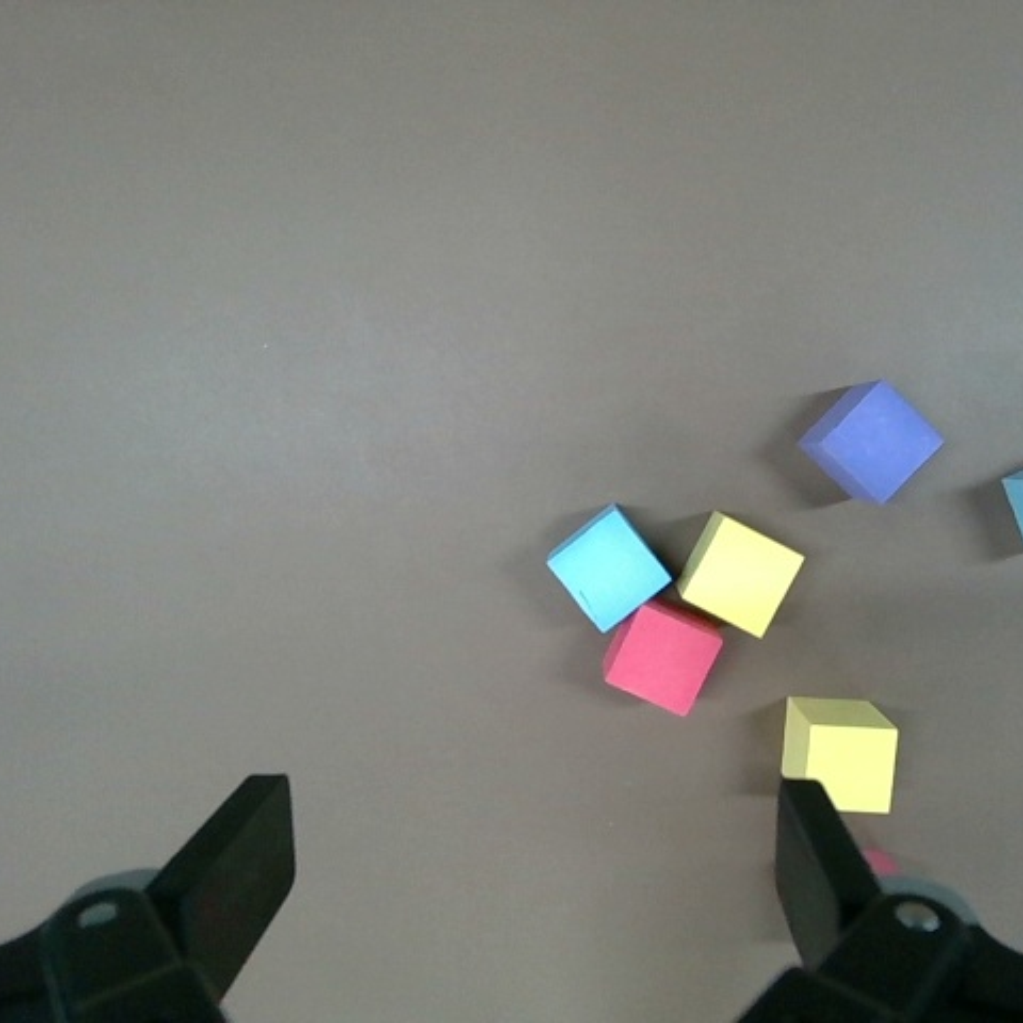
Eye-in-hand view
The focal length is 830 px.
If the purple block near <870, 442>'s image x-coordinate (increasing rightward) were mistakenly reported using the blue block near <606, 563>'s, would the value be too large or too small?
too small
Would nudging the purple block near <870, 442> rightward in the camera's view give it more room from the red block near <661, 651>?
yes
